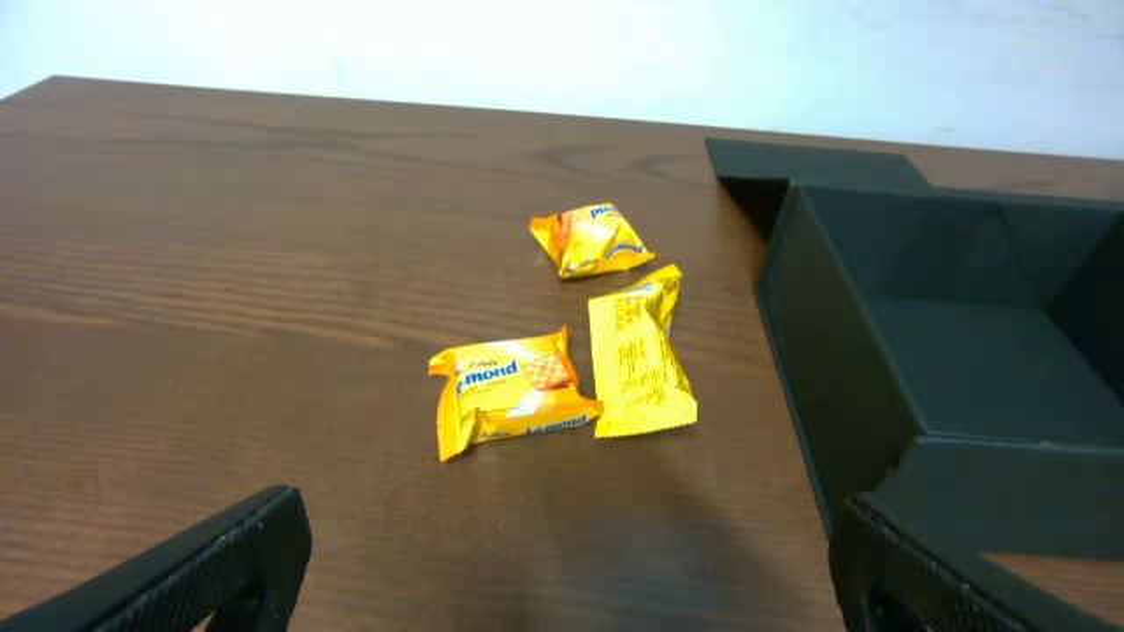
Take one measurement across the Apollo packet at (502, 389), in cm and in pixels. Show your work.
Actual span ~ 7.1 cm
Edge pixels: (437, 407), (575, 371)
Span in the image = sqrt((575 - 437)**2 + (407 - 371)**2) = 143 px
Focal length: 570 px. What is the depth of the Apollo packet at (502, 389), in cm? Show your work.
Depth = focal length * actual span / span in the image = 570 * 7.1 / 143 = 28.3 cm
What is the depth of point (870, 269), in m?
0.37
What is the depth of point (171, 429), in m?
0.28
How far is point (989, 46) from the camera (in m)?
0.55
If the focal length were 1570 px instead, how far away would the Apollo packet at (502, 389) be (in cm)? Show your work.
Depth = focal length * actual span / span in the image = 1570 * 7.1 / 143 = 78.0 cm
